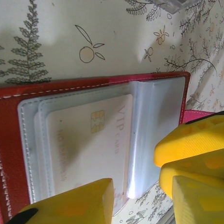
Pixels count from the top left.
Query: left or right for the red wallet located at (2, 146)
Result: left
